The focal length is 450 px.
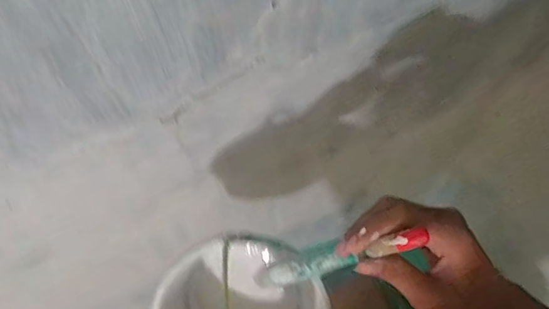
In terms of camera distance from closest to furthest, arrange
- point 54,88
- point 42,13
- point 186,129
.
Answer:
point 42,13
point 54,88
point 186,129

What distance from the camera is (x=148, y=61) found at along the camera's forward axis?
43.3cm

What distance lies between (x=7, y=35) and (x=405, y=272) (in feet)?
1.15

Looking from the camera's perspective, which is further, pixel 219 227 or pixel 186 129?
pixel 219 227

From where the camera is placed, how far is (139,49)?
1.362ft

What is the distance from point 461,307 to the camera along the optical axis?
33.4 centimetres

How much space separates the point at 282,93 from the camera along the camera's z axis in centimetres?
59.2

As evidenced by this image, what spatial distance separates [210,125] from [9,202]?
25.0 cm

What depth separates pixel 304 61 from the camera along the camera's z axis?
53.7 cm

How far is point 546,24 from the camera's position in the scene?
743 mm

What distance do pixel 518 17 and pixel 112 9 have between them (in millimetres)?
676

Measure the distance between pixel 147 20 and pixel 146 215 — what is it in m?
0.46

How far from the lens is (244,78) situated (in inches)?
20.48

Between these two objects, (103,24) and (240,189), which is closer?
(103,24)

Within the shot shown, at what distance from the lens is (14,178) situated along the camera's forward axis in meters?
0.50

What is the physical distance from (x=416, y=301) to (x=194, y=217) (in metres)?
0.57

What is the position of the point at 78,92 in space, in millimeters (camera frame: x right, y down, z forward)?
(-188, -60, 434)

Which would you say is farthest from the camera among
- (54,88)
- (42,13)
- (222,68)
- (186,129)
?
(186,129)

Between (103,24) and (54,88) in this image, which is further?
(54,88)

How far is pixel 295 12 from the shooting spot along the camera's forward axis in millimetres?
458

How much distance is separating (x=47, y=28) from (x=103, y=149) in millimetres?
200

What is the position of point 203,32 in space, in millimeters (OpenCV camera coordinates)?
(-67, -116, 433)

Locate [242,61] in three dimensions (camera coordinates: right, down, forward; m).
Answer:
(-0.034, -0.101, 0.493)
